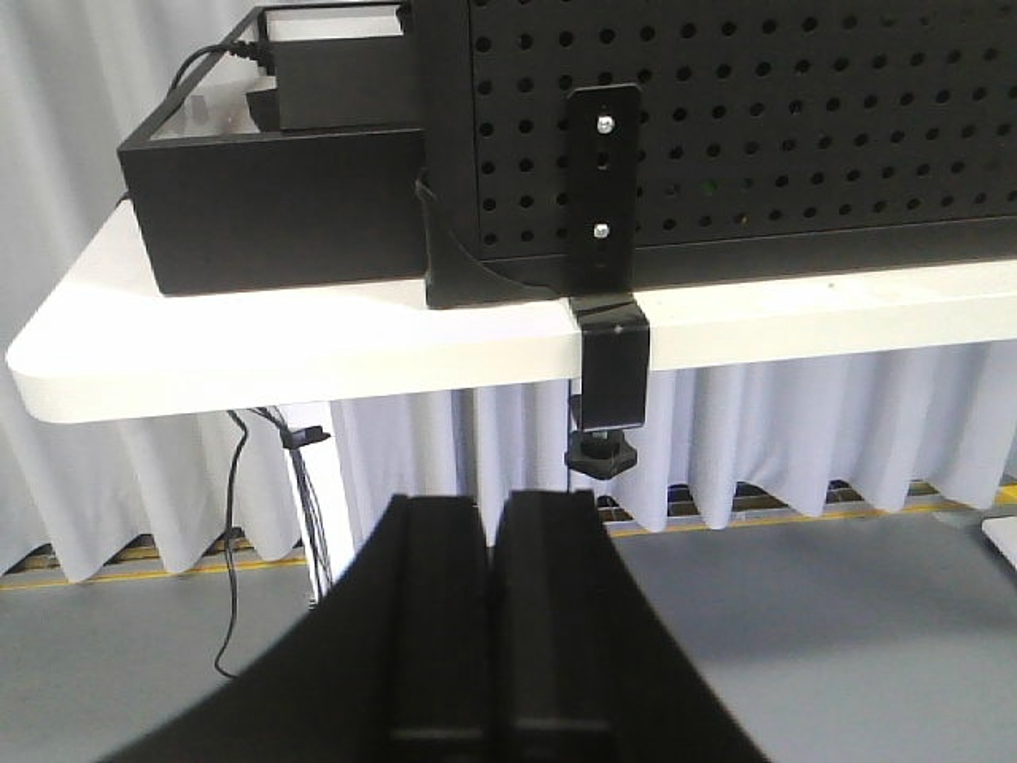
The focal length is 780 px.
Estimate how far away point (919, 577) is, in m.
1.311
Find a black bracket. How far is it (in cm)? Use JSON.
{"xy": [609, 406], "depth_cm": 35.4}
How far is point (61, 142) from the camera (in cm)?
100.2
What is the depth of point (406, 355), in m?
0.341
